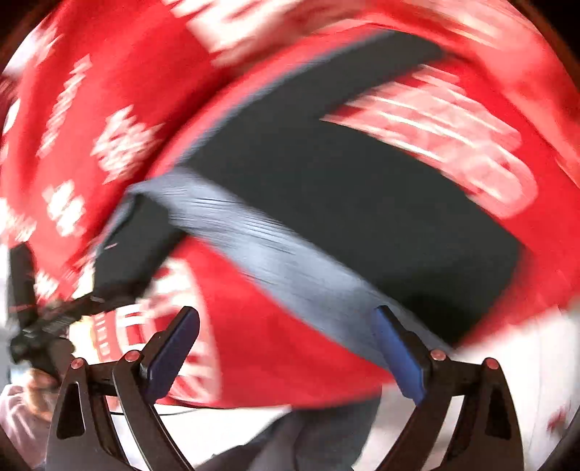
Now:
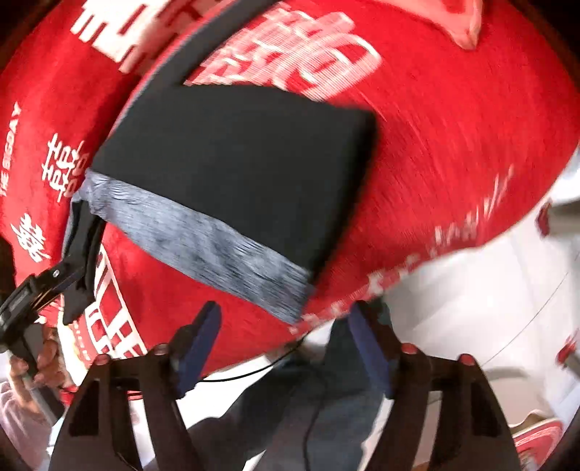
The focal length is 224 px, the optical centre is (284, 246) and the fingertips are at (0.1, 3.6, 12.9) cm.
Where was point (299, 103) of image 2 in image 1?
[471, 208]
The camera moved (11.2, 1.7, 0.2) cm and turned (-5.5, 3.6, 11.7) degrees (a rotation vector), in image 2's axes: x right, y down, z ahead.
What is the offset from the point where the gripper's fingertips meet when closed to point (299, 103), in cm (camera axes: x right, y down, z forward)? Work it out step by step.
Same point in image 1: (471, 208)
Lens distortion: too large to triangulate
Estimated depth ≈ 14.1 cm
Right of the camera ≈ 1.1 cm
Down from the camera ≈ -10.6 cm
Offset = (right, down, depth) - fingertips = (1.1, -10.6, 14.1) - (0.1, 3.6, 12.9) = (1.0, -14.2, 1.2) cm
Between the fingers? no
